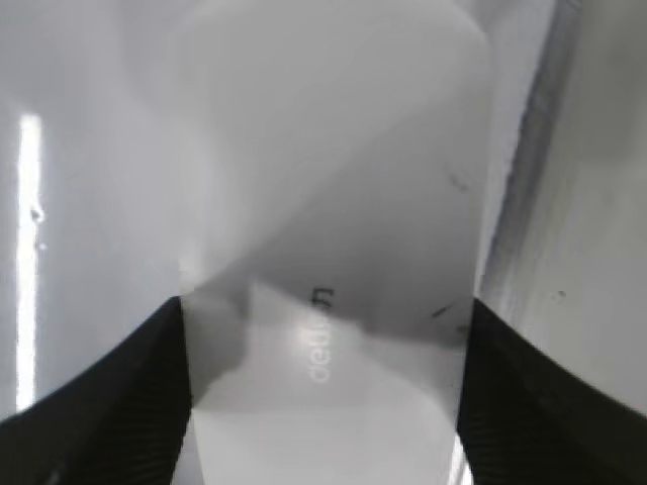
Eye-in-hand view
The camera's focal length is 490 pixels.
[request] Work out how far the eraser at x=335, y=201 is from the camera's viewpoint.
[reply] 96 mm
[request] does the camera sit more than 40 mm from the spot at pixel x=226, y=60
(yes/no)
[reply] yes
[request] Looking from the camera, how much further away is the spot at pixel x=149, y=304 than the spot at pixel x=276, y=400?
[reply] 139 mm
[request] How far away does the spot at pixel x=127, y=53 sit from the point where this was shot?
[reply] 226 mm
